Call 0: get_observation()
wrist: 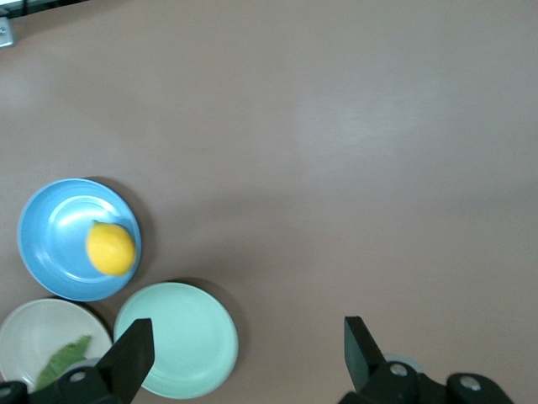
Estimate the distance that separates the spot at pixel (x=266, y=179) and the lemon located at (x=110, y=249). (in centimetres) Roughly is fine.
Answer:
25
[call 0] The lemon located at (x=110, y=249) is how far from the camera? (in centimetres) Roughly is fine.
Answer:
47
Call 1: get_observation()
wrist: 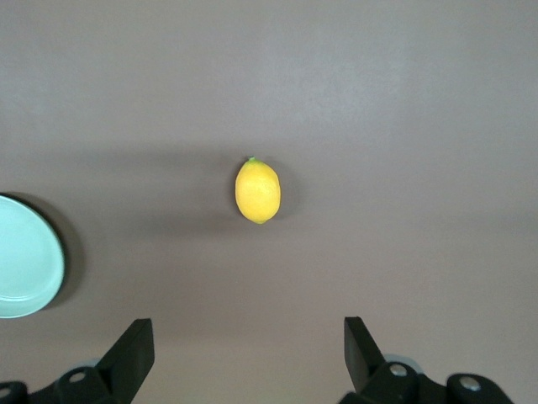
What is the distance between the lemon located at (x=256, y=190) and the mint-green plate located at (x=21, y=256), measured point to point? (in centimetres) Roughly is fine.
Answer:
38
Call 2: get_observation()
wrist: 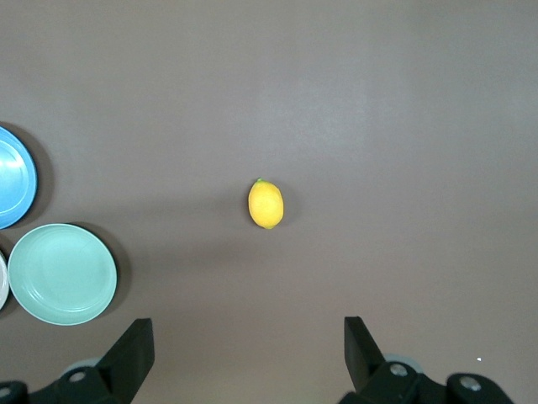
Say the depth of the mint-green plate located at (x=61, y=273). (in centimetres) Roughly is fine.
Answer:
61
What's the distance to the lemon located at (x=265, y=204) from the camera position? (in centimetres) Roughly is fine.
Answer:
55
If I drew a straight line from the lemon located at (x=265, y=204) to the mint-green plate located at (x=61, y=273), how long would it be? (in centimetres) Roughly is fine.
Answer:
42
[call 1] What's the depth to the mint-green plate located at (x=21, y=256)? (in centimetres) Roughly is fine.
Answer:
49
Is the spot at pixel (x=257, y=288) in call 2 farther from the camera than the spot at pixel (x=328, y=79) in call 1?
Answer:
Yes.
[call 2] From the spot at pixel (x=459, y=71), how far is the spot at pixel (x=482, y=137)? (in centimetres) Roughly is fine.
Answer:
13
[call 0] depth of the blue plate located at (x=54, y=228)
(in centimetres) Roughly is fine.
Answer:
52
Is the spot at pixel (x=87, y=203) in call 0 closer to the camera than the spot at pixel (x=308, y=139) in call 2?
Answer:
Yes.
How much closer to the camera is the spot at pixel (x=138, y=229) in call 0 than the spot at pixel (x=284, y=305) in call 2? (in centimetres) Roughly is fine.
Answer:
14
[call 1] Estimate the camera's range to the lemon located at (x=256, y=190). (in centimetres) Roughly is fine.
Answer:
42
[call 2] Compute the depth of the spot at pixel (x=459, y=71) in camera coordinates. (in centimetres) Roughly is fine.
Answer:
58
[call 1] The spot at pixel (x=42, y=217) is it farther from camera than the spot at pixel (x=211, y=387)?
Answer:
No.
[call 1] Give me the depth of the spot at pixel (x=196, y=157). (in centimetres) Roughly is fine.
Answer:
47
